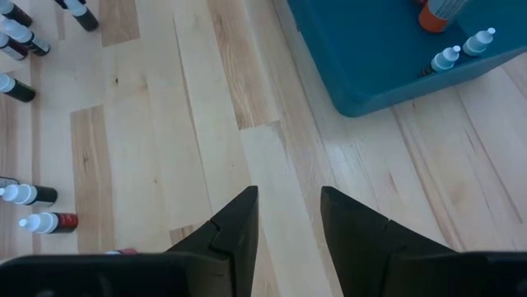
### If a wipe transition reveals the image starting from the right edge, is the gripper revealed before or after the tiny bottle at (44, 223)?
before

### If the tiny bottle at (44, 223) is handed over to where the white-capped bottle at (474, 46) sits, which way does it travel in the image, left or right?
right

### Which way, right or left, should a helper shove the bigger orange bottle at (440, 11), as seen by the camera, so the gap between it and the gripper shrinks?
left

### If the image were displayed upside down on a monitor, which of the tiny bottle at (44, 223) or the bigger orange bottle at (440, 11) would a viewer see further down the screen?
the bigger orange bottle

